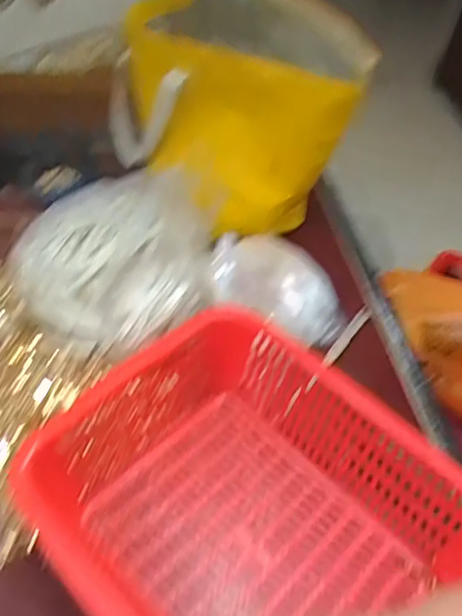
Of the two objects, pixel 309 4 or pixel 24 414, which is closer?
pixel 24 414

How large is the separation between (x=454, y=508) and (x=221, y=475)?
24.0cm

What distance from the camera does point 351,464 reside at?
61.6 cm

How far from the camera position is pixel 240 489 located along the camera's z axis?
0.640 meters

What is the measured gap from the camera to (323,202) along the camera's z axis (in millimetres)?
922

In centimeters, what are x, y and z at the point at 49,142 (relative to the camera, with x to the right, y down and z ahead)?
(-34.1, -31.0, 109.4)

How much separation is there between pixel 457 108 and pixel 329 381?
1566mm

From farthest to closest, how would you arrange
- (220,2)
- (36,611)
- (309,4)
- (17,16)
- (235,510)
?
(17,16) → (220,2) → (309,4) → (235,510) → (36,611)

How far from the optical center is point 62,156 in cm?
106.7

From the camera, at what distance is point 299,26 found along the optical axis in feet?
2.757

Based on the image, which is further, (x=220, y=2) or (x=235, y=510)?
(x=220, y=2)

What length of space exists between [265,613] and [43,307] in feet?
1.364

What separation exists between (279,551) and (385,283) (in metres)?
0.706

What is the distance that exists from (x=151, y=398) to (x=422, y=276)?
2.372 ft

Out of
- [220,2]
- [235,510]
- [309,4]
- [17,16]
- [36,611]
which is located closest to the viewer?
[36,611]

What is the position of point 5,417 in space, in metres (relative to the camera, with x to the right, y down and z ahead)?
(-0.254, 0.124, 0.661)

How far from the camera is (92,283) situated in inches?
26.65

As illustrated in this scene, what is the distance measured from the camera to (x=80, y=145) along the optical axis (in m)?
1.054

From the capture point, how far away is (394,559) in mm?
593

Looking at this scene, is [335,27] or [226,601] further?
[335,27]

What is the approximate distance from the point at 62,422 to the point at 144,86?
495 mm

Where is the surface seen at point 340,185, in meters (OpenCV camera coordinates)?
(0.346, -0.387, 1.844)

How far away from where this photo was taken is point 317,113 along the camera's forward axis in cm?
75.0
